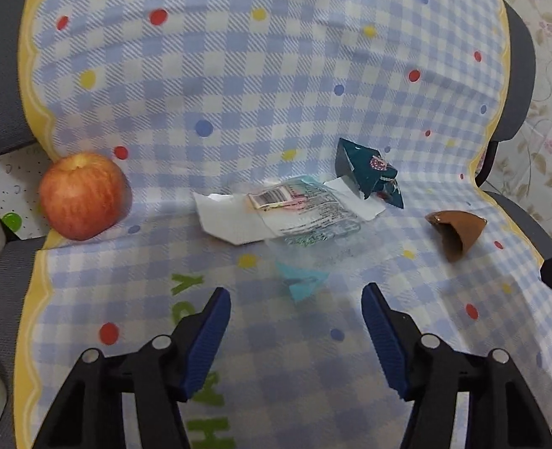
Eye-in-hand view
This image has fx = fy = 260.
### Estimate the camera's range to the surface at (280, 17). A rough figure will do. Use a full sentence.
Looking through the camera, the surface at (280, 17) is about 0.15 m away.

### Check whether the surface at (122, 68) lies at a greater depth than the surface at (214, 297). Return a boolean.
true

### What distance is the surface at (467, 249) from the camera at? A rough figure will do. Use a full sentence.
The range from the camera to the surface at (467, 249) is 0.20 m.

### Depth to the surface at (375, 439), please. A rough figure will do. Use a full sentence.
The surface at (375, 439) lies at roughly 0.09 m from the camera.

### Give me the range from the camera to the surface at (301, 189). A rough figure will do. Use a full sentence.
In this image, the depth of the surface at (301, 189) is roughly 0.24 m.

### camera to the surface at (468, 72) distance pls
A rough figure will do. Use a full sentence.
The distance between the camera and the surface at (468, 72) comes out to 0.22 m.

